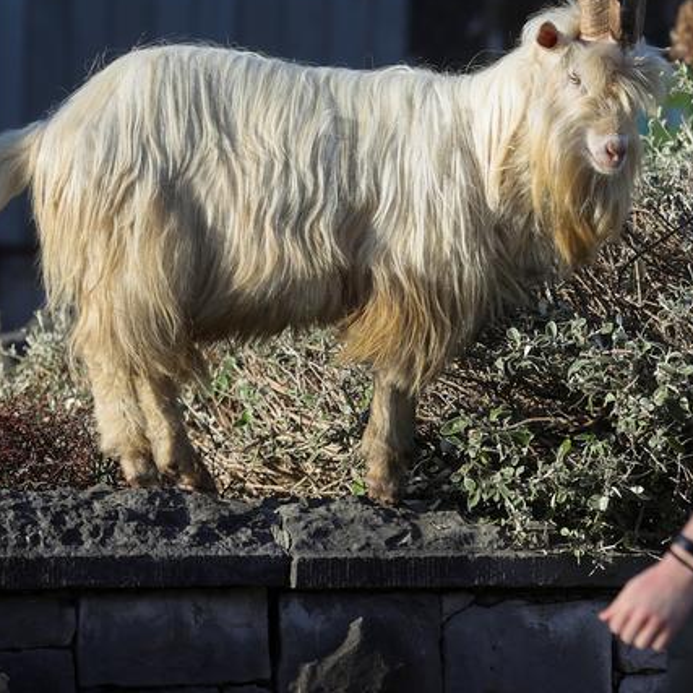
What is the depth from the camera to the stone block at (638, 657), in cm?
939.1
